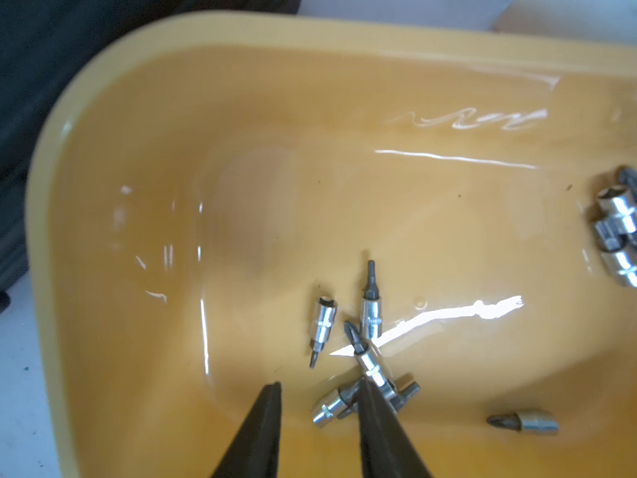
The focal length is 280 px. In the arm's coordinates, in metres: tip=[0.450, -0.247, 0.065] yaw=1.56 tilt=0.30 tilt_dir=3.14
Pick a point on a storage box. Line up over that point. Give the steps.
Storage box: pixel (56, 172)
Spot straight below the gripper: (320, 341)
Offset right in the image: about -0.059 m
Offset up in the image: about 0.070 m
Image right, in the arm's axes = (cos(yaw), sin(yaw)) = (cos(1.56), sin(1.56)) = (0.011, 1.000)
Image up, in the arm's axes = (-sin(yaw), cos(yaw)) = (-1.000, 0.011)
Move = offset right * image right + offset up * image up = -0.059 * (0.011, 1.000) + 0.070 * (-1.000, 0.011) = (-0.071, -0.058) m
Goal = tip + move = (0.450, -0.247) + (-0.071, -0.058) = (0.379, -0.305) m
Distance to move = sqrt((-0.071)^2 + (-0.058)^2) = 0.092 m
Lined up before the move (within 0.02 m)? 0.092 >= 0.02, so no
